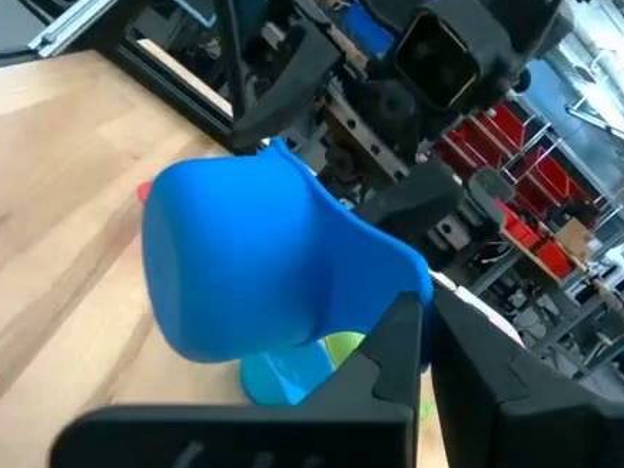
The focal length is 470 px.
A string stretched from the spot at <597, 116> to the spot at <20, 361> would measure five hundred eleven centimetres.
Measured from the camera, the spot at <274, 15> is twenty-five centimetres away.
Going straight from the spot at <603, 76> to the spot at <215, 176> covers five hundred seven centimetres.
